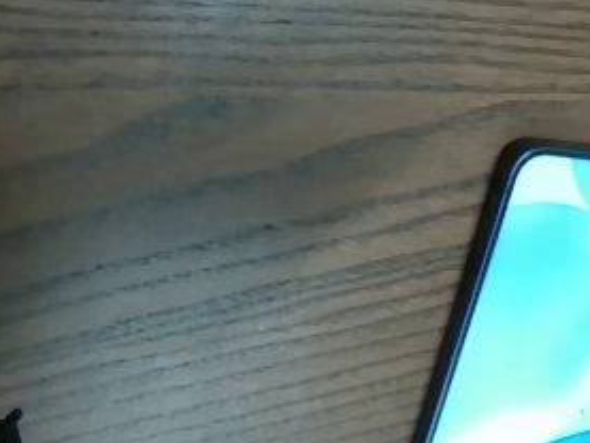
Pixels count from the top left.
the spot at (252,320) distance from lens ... 19cm
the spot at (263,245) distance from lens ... 18cm
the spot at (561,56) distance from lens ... 18cm
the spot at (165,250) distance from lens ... 17cm
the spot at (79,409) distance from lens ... 19cm
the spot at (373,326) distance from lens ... 20cm
